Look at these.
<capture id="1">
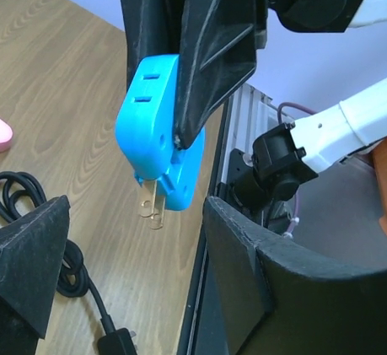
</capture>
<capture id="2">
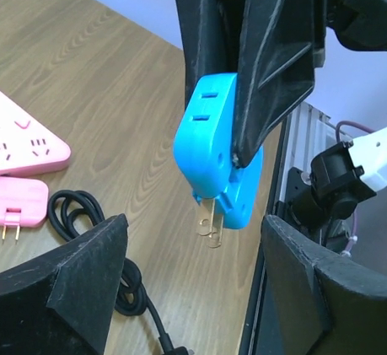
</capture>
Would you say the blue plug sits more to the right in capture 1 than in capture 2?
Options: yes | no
no
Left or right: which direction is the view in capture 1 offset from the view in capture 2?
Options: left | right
right
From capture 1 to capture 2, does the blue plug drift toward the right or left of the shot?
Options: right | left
right
